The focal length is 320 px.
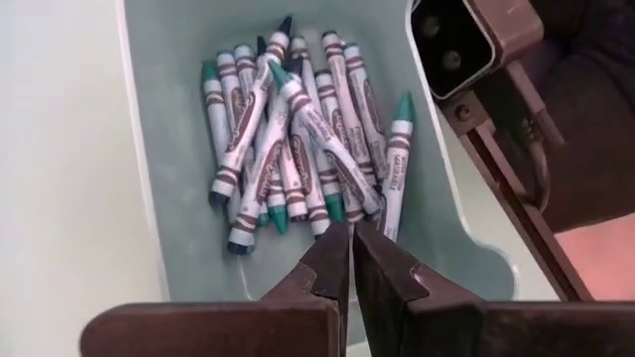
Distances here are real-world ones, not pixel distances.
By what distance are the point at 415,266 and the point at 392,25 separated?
0.104m

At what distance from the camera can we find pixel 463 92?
0.497ft

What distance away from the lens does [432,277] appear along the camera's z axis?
0.068m

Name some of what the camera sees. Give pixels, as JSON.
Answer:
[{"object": "clear tray", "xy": [149, 198]}]

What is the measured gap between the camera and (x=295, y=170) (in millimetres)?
144

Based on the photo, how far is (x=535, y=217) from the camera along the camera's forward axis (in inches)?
6.22

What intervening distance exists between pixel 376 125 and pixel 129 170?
11.4cm

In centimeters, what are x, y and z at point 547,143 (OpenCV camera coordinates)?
(9.4, -1.6, 13.2)

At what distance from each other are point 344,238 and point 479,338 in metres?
0.056

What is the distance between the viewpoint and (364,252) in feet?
0.279

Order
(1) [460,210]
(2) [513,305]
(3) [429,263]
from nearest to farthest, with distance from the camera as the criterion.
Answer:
(2) [513,305], (1) [460,210], (3) [429,263]

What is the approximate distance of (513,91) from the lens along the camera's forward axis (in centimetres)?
13.1

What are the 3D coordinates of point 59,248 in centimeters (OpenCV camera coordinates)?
(-11.2, 2.9, 13.7)

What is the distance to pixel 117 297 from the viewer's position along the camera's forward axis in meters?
0.136

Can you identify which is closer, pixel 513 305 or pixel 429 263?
pixel 513 305

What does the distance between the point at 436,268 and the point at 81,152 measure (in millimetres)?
165

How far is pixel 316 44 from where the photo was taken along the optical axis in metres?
0.154

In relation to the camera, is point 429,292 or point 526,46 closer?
point 429,292
